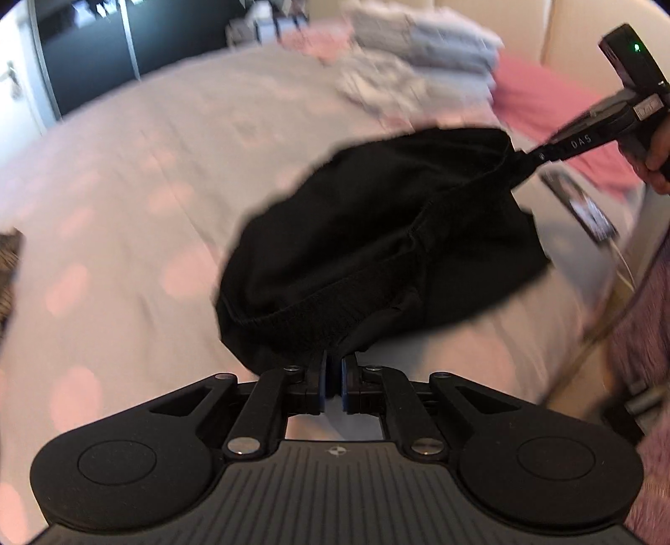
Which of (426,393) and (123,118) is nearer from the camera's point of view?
(426,393)

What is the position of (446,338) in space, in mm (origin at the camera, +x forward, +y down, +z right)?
(237, 47, 88)

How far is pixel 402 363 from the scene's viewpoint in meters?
0.22

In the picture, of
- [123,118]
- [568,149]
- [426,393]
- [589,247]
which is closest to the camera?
[426,393]

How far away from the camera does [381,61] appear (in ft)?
1.41

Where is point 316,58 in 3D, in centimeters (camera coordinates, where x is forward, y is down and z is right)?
(89.8, -77.6, -7.1)

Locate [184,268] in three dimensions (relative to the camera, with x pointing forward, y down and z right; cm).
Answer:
(28.2, -1.1, -15.1)

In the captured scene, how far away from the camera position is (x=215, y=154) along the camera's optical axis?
433mm

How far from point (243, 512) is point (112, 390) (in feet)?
0.78

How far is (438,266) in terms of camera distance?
0.25 metres

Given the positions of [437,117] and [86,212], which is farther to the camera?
[437,117]

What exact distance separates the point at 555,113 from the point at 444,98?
278 mm

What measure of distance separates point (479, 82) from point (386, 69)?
8.02 inches

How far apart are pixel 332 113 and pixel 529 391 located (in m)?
0.54

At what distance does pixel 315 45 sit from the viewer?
0.95 m

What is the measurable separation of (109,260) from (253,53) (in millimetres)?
1248

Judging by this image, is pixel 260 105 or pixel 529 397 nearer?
pixel 529 397

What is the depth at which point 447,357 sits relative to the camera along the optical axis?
8.91 inches

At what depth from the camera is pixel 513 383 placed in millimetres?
214

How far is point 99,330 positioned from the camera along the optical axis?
0.765 feet

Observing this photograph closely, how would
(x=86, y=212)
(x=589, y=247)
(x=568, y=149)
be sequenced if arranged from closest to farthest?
1. (x=568, y=149)
2. (x=589, y=247)
3. (x=86, y=212)

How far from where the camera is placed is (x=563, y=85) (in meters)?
0.49

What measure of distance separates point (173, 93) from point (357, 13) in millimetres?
626
